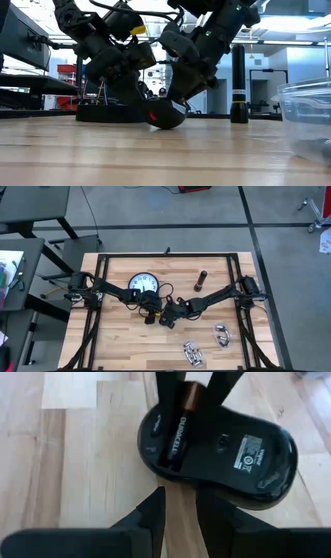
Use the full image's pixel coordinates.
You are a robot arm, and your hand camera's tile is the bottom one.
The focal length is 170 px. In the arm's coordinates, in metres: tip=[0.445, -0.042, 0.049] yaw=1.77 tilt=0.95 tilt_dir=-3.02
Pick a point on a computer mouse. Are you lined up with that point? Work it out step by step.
Computer mouse: at (217, 454)
Where the gripper would land if it went straight down: (176, 509)
Gap right in the image ≈ 0.022 m
Gap up in the image ≈ 0.023 m
Image right, in the arm's axes = (cos(yaw), sin(yaw)) = (cos(1.77), sin(1.77)) = (-0.198, 0.980)
Image up, in the arm's axes = (-sin(yaw), cos(yaw)) = (-0.980, -0.198)
Move = gap right * image right + gap up * image up = 0.022 * (-0.198, 0.980) + 0.023 * (-0.980, -0.198) = (-0.027, 0.017) m
New position = tip + move = (0.445, -0.042) + (-0.027, 0.017) = (0.418, -0.025) m
Length of the move = sqrt((-0.027)^2 + 0.017^2) = 0.032 m
Lined up (within 0.02 m)? 0.032 >= 0.02, so no
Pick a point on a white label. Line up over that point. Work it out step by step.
White label: at (250, 457)
Where the gripper would land if it went straight down: (176, 509)
Gap right in the image ≈ 0.043 m
Gap up in the image ≈ 0.021 m
Image right, in the arm's axes = (cos(yaw), sin(yaw)) = (cos(1.77), sin(1.77)) = (-0.198, 0.980)
Image up, in the arm's axes = (-sin(yaw), cos(yaw)) = (-0.980, -0.198)
Move = gap right * image right + gap up * image up = 0.043 * (-0.198, 0.980) + 0.021 * (-0.980, -0.198) = (-0.029, 0.038) m
New position = tip + move = (0.445, -0.042) + (-0.029, 0.038) = (0.416, -0.004) m
Length of the move = sqrt((-0.029)^2 + 0.038^2) = 0.048 m
Lined up already (within 0.02 m)? 0.048 >= 0.02, so no
